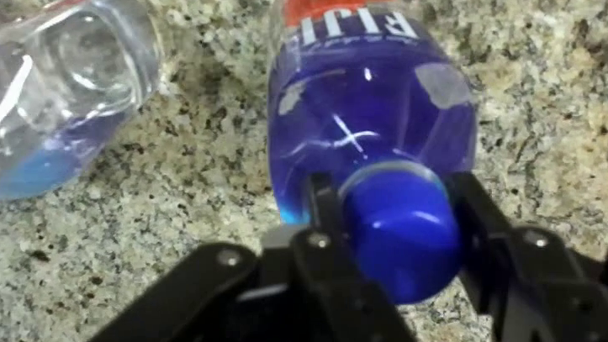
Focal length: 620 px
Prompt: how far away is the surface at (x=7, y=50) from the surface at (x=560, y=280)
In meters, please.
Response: 0.203 m

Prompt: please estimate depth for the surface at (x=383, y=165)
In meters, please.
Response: 0.163 m

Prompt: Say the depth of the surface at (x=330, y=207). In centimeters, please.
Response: 15.2 cm

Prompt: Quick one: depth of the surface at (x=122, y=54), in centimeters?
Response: 29.3 cm

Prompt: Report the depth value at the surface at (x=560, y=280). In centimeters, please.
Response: 11.2 cm

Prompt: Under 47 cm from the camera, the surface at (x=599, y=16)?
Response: yes

